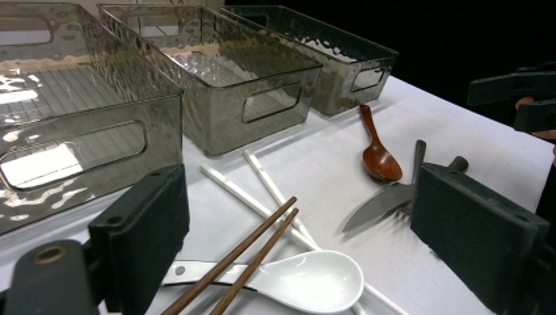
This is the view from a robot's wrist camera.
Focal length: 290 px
Q1. Depth of pixel [203, 121] from the viewer? Use meters. Answer in JSON.
A1. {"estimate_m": 0.261}

Q2. Pixel [129, 74] — depth? Use meters. Answer in JSON.
A2. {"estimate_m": 0.293}

Q3. Give me the depth of pixel [257, 221]. Use meters. Answer in JSON.
A3. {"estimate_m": 0.232}

Q4. From where this photo was taken, how far away is pixel [337, 173]? Use meters. Answer in JSON.
A4. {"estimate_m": 0.299}

Q5. Estimate how far from the lens pixel [371, 230] is. Use meters. Answer in JSON.
A5. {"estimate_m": 0.245}

Q6. How far from the camera would you say pixel [38, 127] is? Use meters. Answer in JSON.
A6. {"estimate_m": 0.163}

Q7. Distance of pixel [38, 127] relative to pixel [337, 173]? Use meters. Answer in JSON.
A7. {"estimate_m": 0.245}

Q8. depth from camera for pixel [207, 97]
Use meters. Answer in JSON.
A8. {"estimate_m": 0.241}

